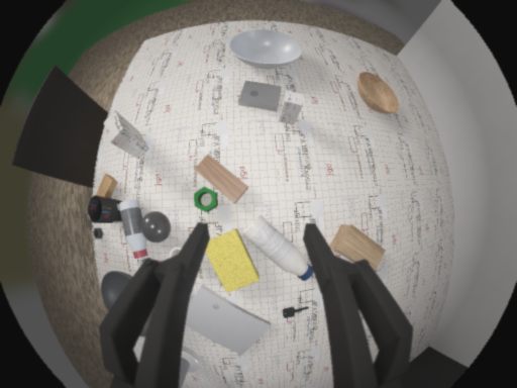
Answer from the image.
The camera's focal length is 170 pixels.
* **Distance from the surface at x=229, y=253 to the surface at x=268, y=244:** 0.064 metres
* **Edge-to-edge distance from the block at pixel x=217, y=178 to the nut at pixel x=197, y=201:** 0.006 metres
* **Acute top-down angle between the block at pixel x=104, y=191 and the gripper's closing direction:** 62 deg
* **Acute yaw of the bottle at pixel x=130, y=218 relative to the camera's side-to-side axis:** 73 deg
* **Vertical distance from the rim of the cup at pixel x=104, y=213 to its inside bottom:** 0.072 metres
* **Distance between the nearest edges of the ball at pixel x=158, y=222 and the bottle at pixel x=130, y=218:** 0.007 metres
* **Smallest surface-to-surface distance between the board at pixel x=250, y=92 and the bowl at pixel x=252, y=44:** 0.040 metres
